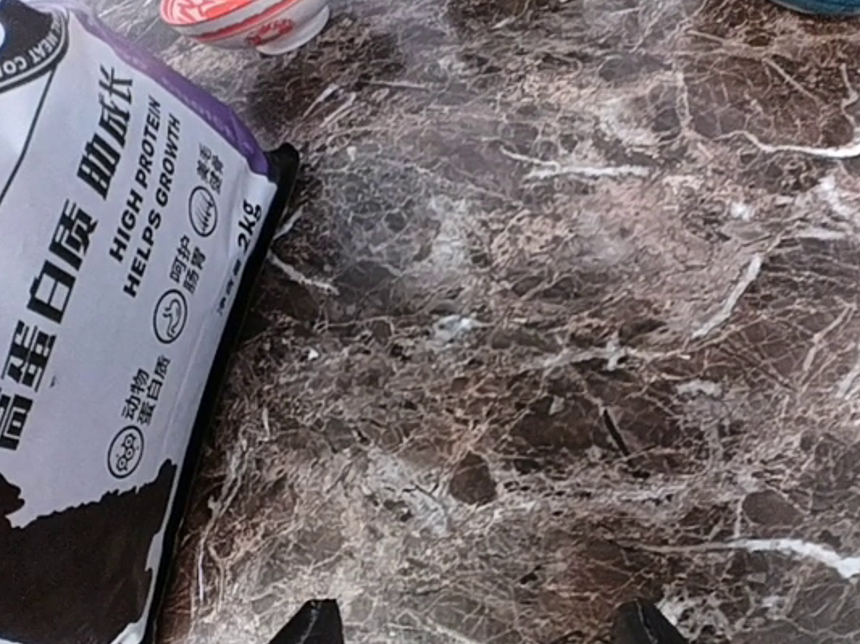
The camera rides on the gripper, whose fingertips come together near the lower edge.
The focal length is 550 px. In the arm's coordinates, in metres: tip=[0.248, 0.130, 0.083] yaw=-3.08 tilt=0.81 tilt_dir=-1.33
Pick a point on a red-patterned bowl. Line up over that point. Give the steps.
Red-patterned bowl: at (267, 7)
Going straight down, the gripper lands at: (523, 592)
Gap right in the image ≈ -0.107 m
Gap up in the image ≈ 0.244 m
Image right, in the arm's axes = (cos(yaw), sin(yaw)) = (cos(-3.08), sin(-3.08)) = (-0.998, -0.062)
Image up, in the arm's axes = (-sin(yaw), cos(yaw)) = (0.062, -0.998)
Move = gap right × image right + gap up × image up = -0.107 × (-0.998, -0.062) + 0.244 × (0.062, -0.998) = (0.122, -0.237) m
Target = tip + move = (0.248, 0.130) + (0.122, -0.237) = (0.370, -0.107) m
Length of the move = √(0.122² + (-0.237)²) = 0.267 m
Already lined up (within 0.02 m)? 0.267 ≥ 0.02, so no
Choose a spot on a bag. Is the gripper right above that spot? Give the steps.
Bag: at (129, 200)
Going straight down, the gripper lands at: (523, 592)
Gap right in the image ≈ -0.092 m
Gap up in the image ≈ 0.097 m
Image right, in the arm's axes = (cos(yaw), sin(yaw)) = (cos(-3.08), sin(-3.08)) = (-0.998, -0.062)
Image up, in the arm's axes = (-sin(yaw), cos(yaw)) = (0.062, -0.998)
Move = gap right × image right + gap up × image up = -0.092 × (-0.998, -0.062) + 0.097 × (0.062, -0.998) = (0.098, -0.091) m
Target = tip + move = (0.248, 0.130) + (0.098, -0.091) = (0.346, 0.039) m
Length of the move = √(0.098² + (-0.091)²) = 0.134 m
Lined up (within 0.02 m)? 0.134 ≥ 0.02, so no
